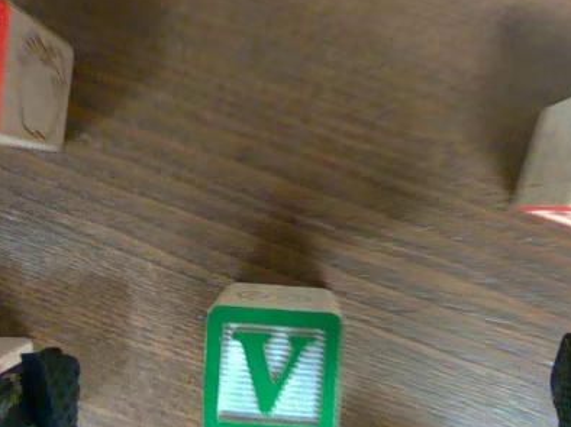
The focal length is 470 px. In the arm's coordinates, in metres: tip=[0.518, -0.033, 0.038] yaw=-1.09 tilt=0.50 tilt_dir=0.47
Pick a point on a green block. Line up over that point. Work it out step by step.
Green block: at (273, 359)
Spot straight below the gripper: (296, 361)
Offset right in the picture ≈ -0.004 m
Offset up in the picture ≈ 0.000 m
Picture right, in the arm's axes = (cos(yaw), sin(yaw)) = (cos(-1.09), sin(-1.09)) = (0.462, -0.887)
Picture up, in the arm's axes = (-sin(yaw), cos(yaw)) = (0.887, 0.462)
Move = offset right × picture right + offset up × picture up = -0.004 × (0.462, -0.887) + 0.000 × (0.887, 0.462) = (-0.002, 0.004) m
New position = tip + move = (0.518, -0.033) + (-0.002, 0.004) = (0.516, -0.029) m
Distance to move = √((-0.002)² + 0.004²) = 0.004 m
Lined up before the move (within 0.02 m)? 0.004 < 0.02, so yes
